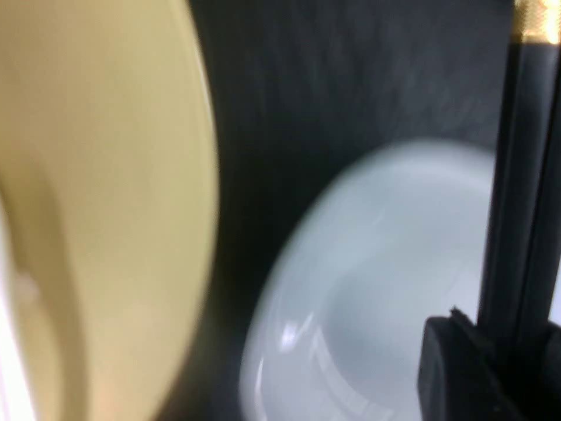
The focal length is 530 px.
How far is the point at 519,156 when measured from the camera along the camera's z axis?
0.310ft

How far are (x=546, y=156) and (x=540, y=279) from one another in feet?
0.076

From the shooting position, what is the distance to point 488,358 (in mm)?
98

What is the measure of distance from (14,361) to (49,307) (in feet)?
0.075

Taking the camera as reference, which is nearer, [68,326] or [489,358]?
[489,358]

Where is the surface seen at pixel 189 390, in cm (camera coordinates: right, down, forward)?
(-3.9, 7.7, 22.6)

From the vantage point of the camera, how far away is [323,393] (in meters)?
0.207

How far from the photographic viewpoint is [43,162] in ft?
0.650

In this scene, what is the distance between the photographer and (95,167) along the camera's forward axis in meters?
0.196

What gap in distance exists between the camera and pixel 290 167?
0.206 m

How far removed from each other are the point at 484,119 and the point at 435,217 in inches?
1.65

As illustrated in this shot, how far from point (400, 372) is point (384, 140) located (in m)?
0.093

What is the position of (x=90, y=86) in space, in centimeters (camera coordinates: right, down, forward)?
(-6.7, -4.3, 19.0)

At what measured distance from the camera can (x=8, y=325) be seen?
0.200m

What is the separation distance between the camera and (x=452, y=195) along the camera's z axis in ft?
0.631

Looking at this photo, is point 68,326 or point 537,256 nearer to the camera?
point 537,256

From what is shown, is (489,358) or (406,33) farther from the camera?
(406,33)

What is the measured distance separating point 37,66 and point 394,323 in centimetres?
16.2

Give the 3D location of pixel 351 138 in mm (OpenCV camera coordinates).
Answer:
(27, -27, 202)

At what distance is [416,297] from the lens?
0.203m

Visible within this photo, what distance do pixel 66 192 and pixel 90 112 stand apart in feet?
0.103
